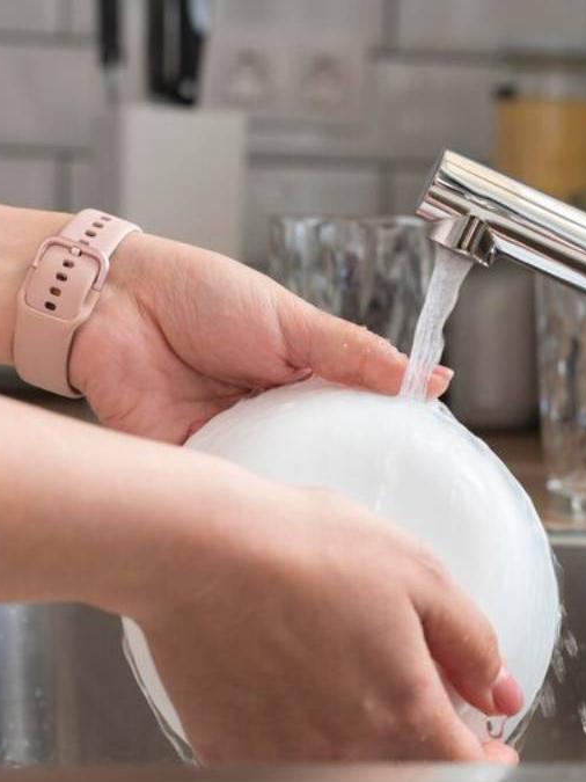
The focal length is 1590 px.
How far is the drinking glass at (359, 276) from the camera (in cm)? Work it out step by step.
Edge pixels: (266, 264), (431, 264)
Physical size ≈ 11.5 cm
Size in the image = 431 - 266 = 165 px
Depth = focal length · physical size / size in the image = 1590 · 11.5 / 165 = 110.8 cm
